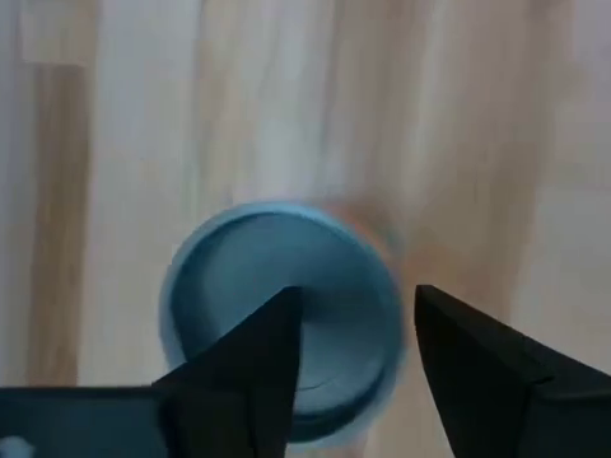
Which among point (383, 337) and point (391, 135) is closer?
point (383, 337)

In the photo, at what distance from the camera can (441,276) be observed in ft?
0.481

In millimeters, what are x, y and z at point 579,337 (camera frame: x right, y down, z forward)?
(95, 38, 138)

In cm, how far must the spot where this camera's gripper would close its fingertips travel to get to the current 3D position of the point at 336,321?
0.8

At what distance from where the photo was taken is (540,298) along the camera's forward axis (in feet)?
0.458

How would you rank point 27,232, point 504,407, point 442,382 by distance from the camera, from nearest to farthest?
point 504,407 → point 442,382 → point 27,232

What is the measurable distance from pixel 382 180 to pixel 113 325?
0.129 m

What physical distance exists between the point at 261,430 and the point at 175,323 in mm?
60

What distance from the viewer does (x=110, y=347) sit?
181mm

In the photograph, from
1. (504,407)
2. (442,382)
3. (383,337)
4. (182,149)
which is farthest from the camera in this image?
(182,149)

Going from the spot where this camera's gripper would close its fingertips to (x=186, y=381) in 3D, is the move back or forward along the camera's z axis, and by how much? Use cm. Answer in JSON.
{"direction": "back", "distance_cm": 5.0}

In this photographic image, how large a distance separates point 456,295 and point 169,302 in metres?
0.097

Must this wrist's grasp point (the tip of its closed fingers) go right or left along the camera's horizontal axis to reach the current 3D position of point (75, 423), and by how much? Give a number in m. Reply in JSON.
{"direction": "left", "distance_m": 0.034}

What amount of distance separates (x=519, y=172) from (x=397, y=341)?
7.5 cm

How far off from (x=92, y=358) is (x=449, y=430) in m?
0.160

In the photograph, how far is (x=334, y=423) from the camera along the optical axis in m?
0.111

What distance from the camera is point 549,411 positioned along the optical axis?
2.05 inches

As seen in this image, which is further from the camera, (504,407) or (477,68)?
(477,68)

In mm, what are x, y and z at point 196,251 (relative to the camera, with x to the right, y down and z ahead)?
(-30, 6, 116)

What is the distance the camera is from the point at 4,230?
0.618 ft

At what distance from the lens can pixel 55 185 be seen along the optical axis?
180 millimetres

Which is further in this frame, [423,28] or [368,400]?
[423,28]

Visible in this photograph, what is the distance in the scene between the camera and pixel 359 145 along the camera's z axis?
14.9 centimetres

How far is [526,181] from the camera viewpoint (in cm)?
13.7

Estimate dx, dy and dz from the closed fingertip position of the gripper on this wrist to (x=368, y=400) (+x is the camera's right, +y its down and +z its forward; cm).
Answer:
(0.3, 2.6, 0.1)

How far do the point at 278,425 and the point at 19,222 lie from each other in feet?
0.555

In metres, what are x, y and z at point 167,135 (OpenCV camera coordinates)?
(-0.055, -0.037, 0.166)
